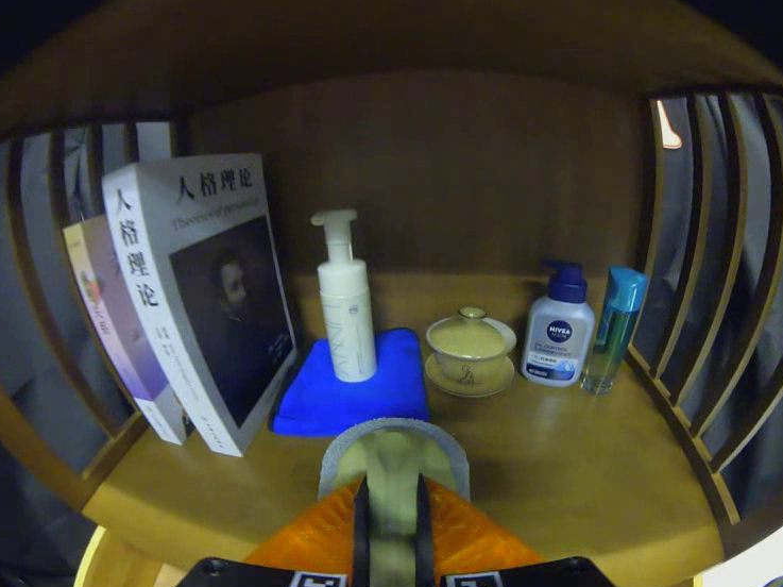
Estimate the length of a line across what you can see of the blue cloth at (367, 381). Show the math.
Actual size: about 12.4 cm
Edges: (286, 393), (422, 374)
Size in the image = sqrt((422 - 286)^2 + (393 - 374)^2) = 137 px
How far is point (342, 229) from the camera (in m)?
0.27
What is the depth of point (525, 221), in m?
0.32
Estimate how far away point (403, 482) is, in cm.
12.8
